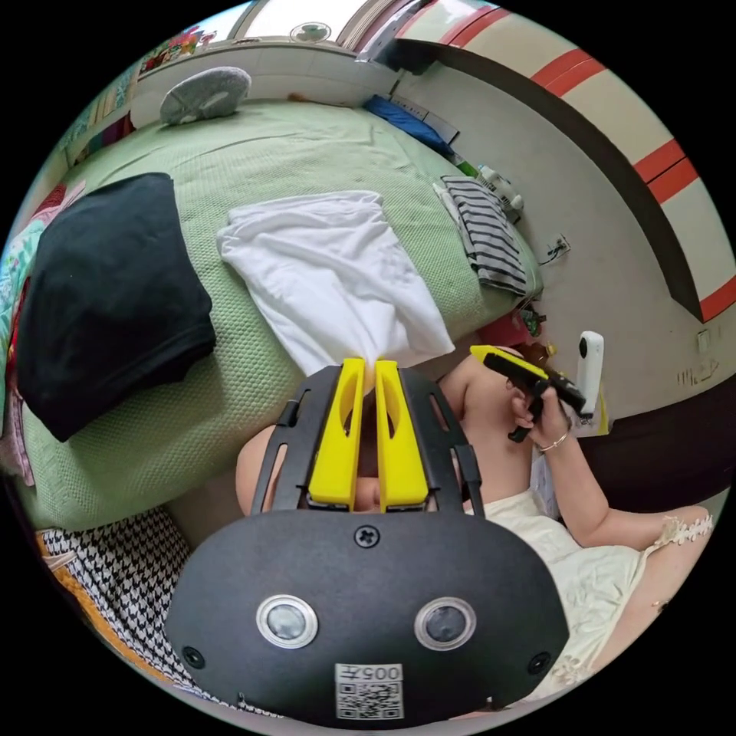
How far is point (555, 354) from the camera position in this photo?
97.6cm

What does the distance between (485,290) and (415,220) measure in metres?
0.244

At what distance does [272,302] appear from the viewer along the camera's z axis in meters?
0.250

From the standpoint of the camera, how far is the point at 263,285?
244mm

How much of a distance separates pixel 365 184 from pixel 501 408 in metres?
0.591

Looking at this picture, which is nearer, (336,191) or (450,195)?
(336,191)

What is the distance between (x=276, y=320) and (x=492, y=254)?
53.5cm

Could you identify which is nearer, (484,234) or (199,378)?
(199,378)

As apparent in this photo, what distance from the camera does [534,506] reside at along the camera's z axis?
328 mm

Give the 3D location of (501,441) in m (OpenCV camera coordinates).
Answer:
(0.249, 0.132, 0.361)

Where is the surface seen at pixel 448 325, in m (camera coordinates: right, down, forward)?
(0.157, -0.098, 0.419)

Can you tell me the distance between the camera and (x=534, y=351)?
100.1 centimetres

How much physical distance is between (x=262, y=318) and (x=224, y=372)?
0.087m

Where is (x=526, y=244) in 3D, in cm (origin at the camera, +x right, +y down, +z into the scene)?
(72.7, -60.4, 75.1)

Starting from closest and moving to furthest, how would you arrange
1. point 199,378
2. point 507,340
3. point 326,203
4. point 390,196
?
point 199,378 < point 326,203 < point 390,196 < point 507,340

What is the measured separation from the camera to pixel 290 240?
0.887ft

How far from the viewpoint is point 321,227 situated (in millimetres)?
300

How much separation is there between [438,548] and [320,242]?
36.0cm

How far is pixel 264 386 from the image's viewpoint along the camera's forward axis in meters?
0.256

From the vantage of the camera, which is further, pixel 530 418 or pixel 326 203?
pixel 326 203

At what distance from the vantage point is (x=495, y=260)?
18.06 inches

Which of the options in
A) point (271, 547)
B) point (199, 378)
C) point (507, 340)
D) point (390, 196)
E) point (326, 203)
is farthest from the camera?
point (507, 340)

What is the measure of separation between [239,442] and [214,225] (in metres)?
0.347
